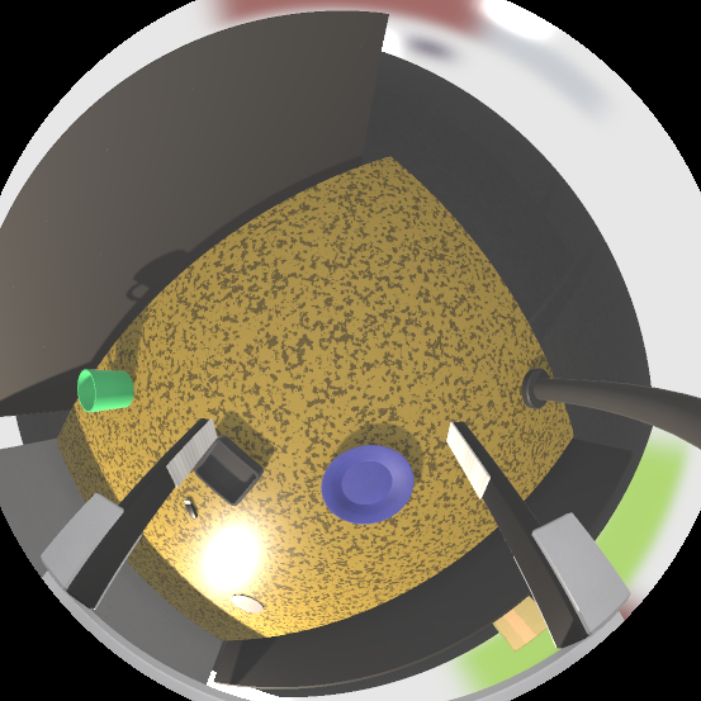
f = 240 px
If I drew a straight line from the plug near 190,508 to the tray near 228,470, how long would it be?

14.7 cm.

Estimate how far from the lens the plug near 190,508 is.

33.1 cm.

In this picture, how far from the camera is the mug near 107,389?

27.3 cm.

